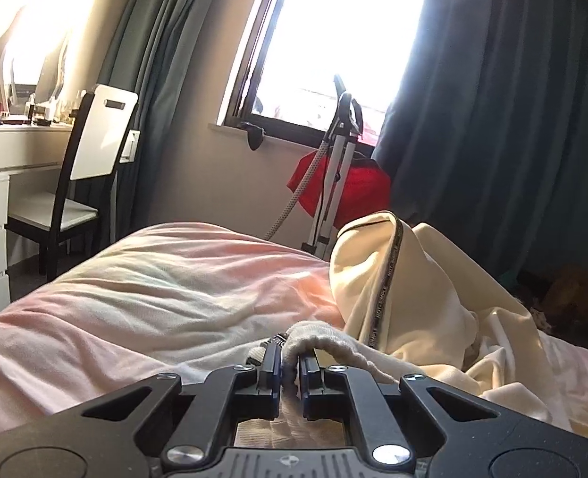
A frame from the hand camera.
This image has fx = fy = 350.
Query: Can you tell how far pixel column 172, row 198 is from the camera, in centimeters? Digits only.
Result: 184.3
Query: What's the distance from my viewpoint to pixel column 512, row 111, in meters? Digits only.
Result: 1.447
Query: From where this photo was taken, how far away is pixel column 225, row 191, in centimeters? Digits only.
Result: 179.6
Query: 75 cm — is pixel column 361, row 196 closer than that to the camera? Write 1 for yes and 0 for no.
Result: 0
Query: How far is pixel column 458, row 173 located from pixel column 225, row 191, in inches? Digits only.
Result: 46.3
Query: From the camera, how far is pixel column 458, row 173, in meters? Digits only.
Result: 1.570
